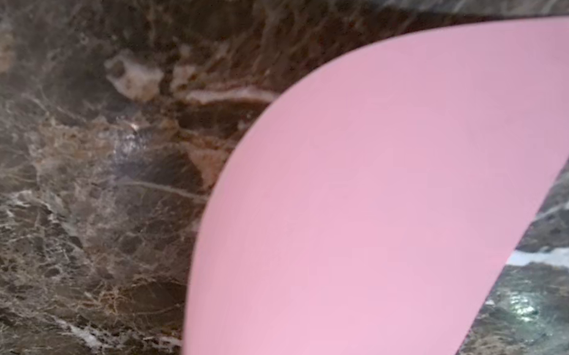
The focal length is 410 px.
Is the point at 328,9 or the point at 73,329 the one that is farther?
the point at 73,329

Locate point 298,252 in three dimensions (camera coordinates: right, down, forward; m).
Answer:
(0.004, 0.028, 0.165)

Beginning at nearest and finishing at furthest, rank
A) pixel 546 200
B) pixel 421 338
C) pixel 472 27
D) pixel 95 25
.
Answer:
pixel 95 25 → pixel 472 27 → pixel 546 200 → pixel 421 338

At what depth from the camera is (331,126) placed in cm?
14.1

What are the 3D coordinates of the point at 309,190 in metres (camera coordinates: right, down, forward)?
(0.007, 0.005, 0.152)

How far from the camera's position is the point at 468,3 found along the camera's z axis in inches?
5.06

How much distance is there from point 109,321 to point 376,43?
15.1 centimetres

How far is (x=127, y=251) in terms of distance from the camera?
15.5 cm

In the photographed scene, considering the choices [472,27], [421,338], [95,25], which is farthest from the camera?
[421,338]

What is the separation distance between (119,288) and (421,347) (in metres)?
0.142

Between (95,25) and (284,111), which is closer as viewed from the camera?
(95,25)

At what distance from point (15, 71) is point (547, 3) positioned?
0.145m

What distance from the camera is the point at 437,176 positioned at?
157 millimetres

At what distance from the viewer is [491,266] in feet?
0.605

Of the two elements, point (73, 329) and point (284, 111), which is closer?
point (284, 111)

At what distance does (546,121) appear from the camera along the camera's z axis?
0.497ft

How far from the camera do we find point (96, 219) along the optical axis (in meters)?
0.145

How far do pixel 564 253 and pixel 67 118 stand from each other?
0.185 meters

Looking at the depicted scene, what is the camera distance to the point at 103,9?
109mm

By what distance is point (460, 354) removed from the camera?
21.5 centimetres

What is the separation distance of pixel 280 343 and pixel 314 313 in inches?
0.90

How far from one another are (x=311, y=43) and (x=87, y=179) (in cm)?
8.3

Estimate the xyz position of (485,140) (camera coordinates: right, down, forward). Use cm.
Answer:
(5.9, -0.9, 15.2)
